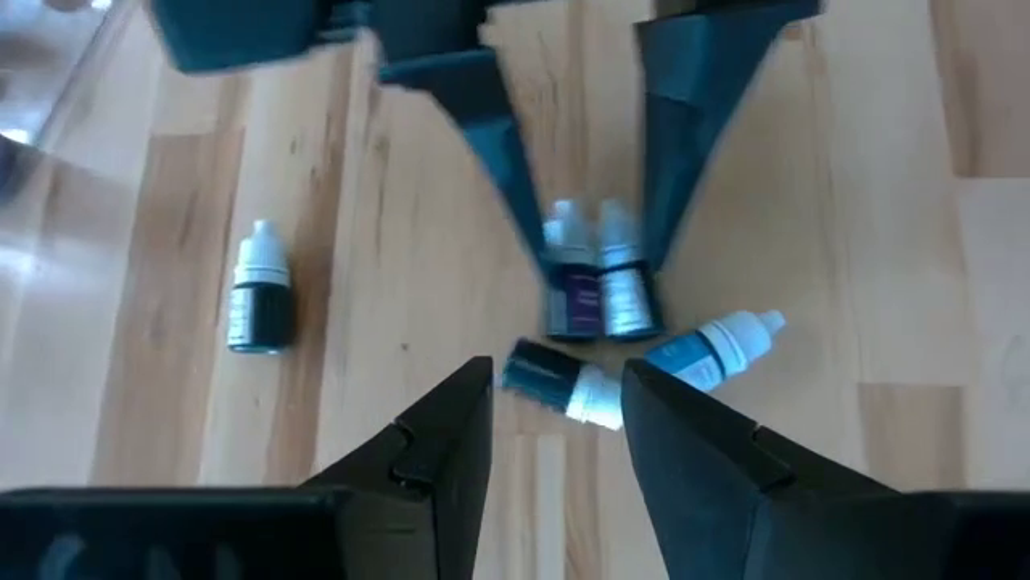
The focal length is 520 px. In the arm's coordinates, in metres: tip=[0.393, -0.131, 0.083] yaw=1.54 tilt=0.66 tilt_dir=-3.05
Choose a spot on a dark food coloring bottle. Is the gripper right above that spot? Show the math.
Dark food coloring bottle: at (263, 297)
Going straight down, the gripper lands at: (569, 411)
Error right in the image ≈ -0.105 m
Error up in the image ≈ 0.039 m
Image right, in the arm's axes = (cos(yaw), sin(yaw)) = (cos(1.54), sin(1.54)) = (0.031, 1.000)
Image up, in the arm's axes = (-sin(yaw), cos(yaw)) = (-1.000, 0.031)
Move = error right × image right + error up × image up = -0.105 × (0.031, 1.000) + 0.039 × (-1.000, 0.031) = (-0.042, -0.104) m
New position = tip + move = (0.393, -0.131) + (-0.042, -0.104) = (0.351, -0.235) m
Distance to move = √((-0.042)² + (-0.104)²) = 0.112 m
Lined up (within 0.02 m)? 0.112 ≥ 0.02, so no
